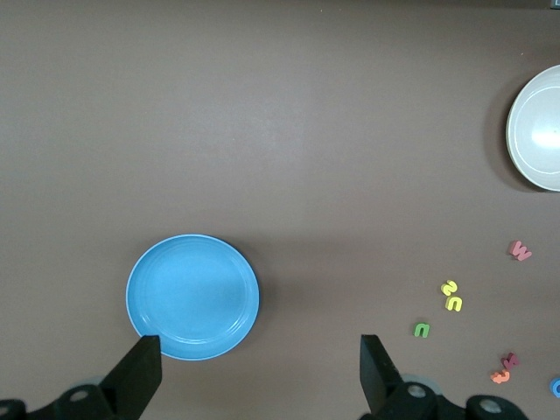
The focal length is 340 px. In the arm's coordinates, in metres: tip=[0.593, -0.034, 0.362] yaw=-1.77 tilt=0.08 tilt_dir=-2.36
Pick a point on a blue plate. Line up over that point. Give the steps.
Blue plate: at (192, 297)
Going straight down, the gripper lands at: (259, 222)
Offset right in the image ≈ -0.109 m
Offset up in the image ≈ -0.115 m
Image right, in the arm's axes = (cos(yaw), sin(yaw)) = (cos(-1.77), sin(-1.77)) = (-0.198, -0.980)
Image up, in the arm's axes = (-sin(yaw), cos(yaw)) = (0.980, -0.198)
Move = offset right * image right + offset up * image up = -0.109 * (-0.198, -0.980) + (-0.115) * (0.980, -0.198) = (-0.091, 0.130) m
New position = tip + move = (0.593, -0.034) + (-0.091, 0.130) = (0.502, 0.096) m
Length of the move = sqrt((-0.091)^2 + 0.130^2) = 0.159 m
Lined up before the move (within 0.02 m)? 0.159 >= 0.02, so no
